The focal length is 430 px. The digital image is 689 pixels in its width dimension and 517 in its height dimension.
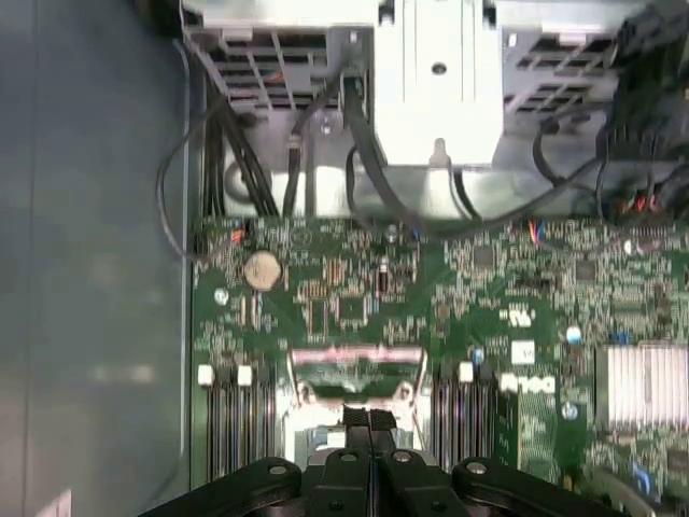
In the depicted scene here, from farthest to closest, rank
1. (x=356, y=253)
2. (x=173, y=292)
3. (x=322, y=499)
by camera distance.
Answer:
(x=356, y=253) > (x=173, y=292) > (x=322, y=499)

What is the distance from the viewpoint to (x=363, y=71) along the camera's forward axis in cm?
18.3

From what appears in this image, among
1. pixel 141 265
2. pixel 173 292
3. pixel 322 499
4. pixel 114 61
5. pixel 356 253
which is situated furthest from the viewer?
pixel 356 253

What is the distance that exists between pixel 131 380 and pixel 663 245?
0.29 meters

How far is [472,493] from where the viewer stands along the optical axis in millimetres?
106

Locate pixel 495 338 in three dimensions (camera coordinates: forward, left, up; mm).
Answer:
(241, -86, -42)

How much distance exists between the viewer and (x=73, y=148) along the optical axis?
140 mm

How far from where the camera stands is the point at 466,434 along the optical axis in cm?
23.7

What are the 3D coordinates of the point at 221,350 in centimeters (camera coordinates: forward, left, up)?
(24.0, 6.8, -4.8)

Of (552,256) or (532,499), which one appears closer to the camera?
(532,499)

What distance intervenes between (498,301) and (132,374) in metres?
0.19

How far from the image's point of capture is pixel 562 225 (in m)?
0.24

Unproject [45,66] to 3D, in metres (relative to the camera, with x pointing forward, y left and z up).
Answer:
(0.127, 0.089, 0.060)

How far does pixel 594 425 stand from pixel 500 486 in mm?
178

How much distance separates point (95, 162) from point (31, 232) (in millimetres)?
41

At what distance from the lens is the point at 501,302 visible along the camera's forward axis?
0.791 ft

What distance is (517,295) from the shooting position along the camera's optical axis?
0.791 feet

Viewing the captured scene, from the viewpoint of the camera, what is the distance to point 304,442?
0.769 ft

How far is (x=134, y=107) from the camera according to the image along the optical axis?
0.587ft

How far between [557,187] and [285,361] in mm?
175

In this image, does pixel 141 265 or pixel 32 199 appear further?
pixel 141 265

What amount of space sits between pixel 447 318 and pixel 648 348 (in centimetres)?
11.2

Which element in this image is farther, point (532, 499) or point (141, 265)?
point (141, 265)
